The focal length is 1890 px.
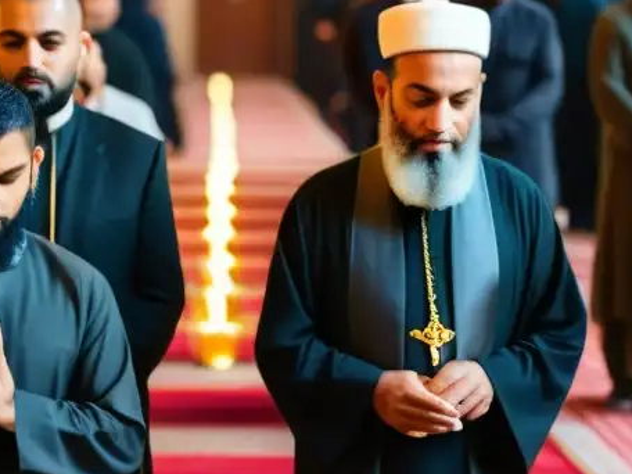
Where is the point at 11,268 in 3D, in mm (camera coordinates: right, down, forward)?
(-510, 52, 3168)

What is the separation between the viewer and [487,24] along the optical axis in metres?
3.54

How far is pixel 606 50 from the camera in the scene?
25.3 feet

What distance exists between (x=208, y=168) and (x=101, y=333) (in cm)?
1030

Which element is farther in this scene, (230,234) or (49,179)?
(230,234)

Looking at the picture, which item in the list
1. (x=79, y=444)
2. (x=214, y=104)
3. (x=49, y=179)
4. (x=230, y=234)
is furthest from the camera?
(x=214, y=104)

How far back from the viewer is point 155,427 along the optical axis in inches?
281

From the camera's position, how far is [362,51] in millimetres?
7439

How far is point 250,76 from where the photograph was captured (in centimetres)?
2367

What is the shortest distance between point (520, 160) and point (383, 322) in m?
4.41

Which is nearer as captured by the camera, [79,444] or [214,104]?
[79,444]

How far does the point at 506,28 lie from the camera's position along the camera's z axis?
7.62 m

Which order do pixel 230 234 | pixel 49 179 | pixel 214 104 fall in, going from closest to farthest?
pixel 49 179, pixel 230 234, pixel 214 104

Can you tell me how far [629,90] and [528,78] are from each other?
0.42 meters

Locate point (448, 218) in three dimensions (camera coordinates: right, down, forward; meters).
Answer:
(0.25, -0.04, 3.59)

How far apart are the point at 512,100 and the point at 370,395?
14.7 ft

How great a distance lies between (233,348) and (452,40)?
464cm

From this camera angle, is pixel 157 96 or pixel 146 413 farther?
pixel 157 96

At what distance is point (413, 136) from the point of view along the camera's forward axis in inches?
136

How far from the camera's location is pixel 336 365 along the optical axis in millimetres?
3525

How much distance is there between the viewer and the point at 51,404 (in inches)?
123

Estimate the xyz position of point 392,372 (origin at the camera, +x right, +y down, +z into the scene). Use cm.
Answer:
(14, 25, 347)

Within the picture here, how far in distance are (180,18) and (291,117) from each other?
5.31m
